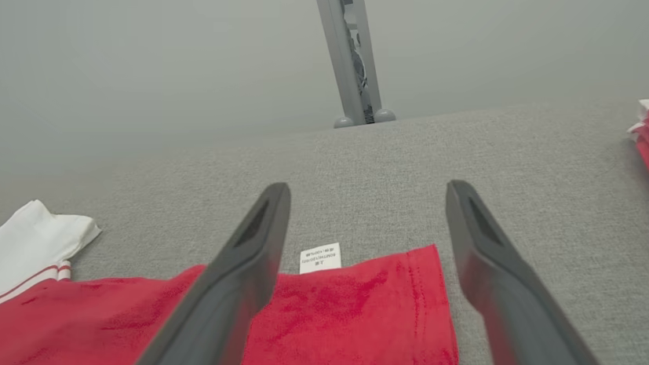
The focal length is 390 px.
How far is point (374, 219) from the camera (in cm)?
26.7
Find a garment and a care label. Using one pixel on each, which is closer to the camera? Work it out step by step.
Garment: pixel (351, 348), depth ≈ 18.5 cm
Care label: pixel (319, 258), depth ≈ 24.2 cm
Compare the depths: 18.5 < 24.2
Closer: garment
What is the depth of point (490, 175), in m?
0.288
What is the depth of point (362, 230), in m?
0.259
